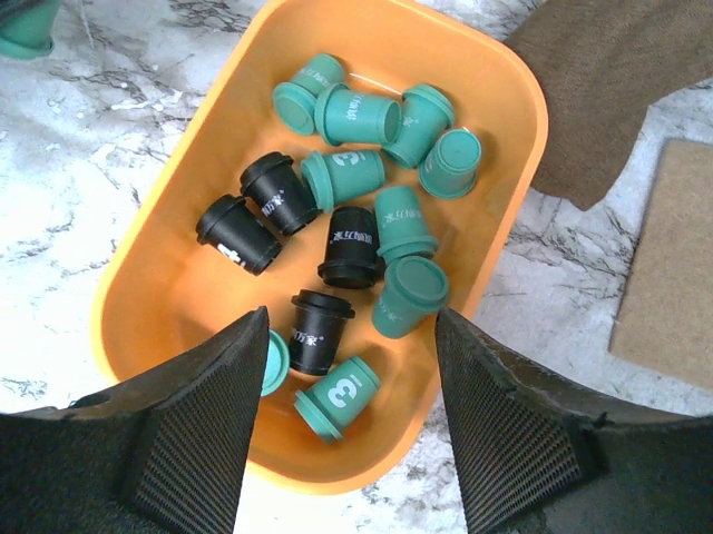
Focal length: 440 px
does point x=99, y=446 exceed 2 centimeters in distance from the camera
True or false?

true

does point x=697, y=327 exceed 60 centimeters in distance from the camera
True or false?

false

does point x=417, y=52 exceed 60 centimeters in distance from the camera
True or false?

false

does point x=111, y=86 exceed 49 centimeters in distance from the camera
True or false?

false

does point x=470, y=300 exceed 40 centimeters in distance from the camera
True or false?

false

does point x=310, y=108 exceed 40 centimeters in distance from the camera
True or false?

false

